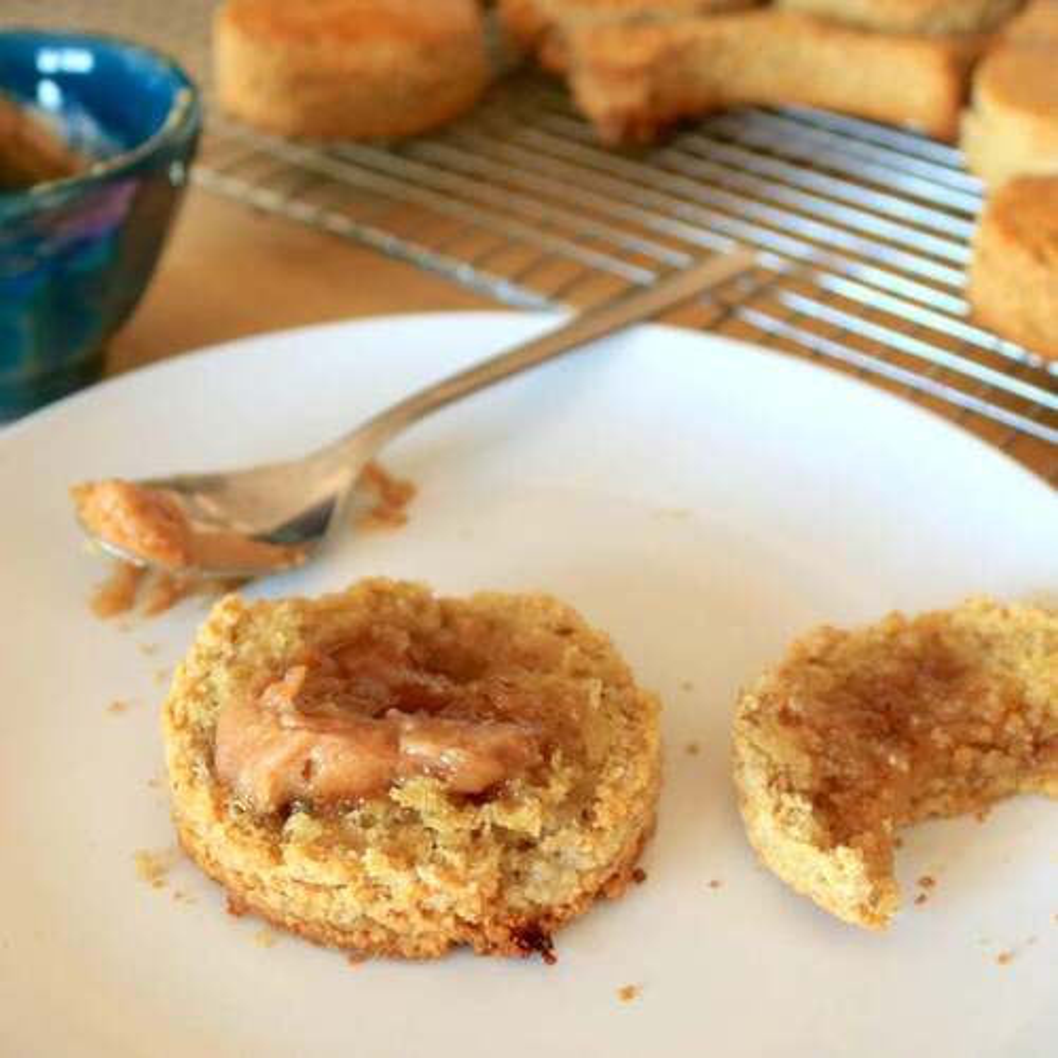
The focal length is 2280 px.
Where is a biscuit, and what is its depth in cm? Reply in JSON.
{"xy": [417, 817], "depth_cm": 29.5}
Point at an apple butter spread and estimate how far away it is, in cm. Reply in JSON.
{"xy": [367, 735], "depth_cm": 29.6}
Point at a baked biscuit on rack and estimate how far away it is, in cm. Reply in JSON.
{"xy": [764, 70], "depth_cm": 48.7}
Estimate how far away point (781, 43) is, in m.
0.48
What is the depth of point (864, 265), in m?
0.43
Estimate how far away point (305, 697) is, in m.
0.30
